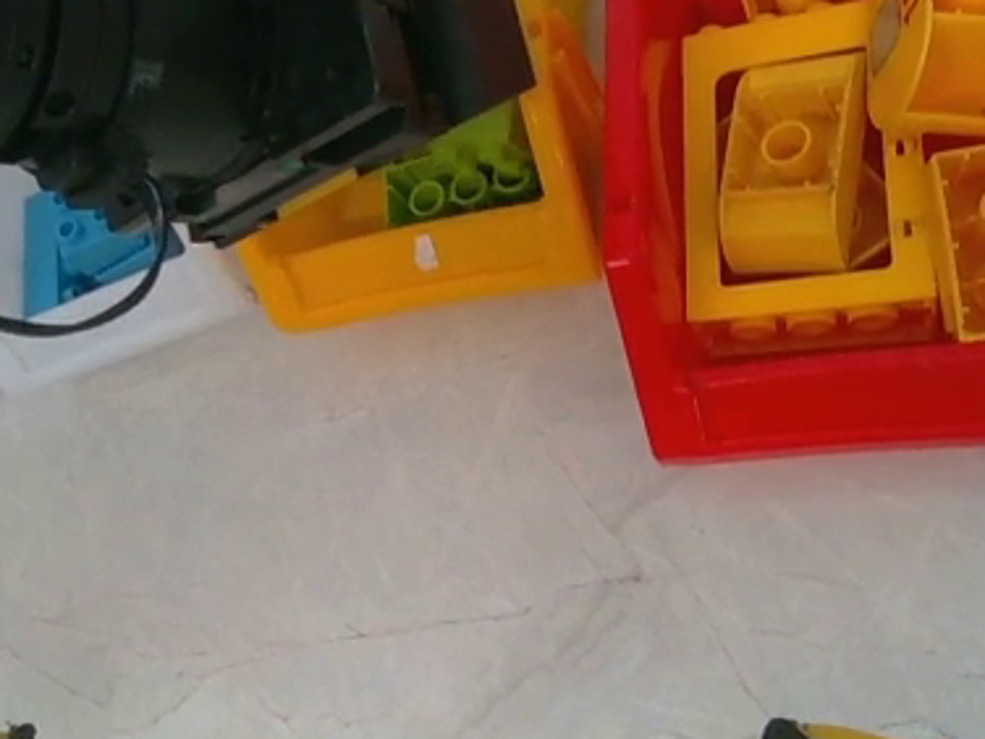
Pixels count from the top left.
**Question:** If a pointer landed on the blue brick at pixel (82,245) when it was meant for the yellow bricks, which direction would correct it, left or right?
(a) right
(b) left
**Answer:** a

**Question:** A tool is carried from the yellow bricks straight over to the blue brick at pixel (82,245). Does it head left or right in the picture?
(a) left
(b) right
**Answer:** a

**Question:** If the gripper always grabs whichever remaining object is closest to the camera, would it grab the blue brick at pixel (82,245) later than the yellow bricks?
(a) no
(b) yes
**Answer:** b

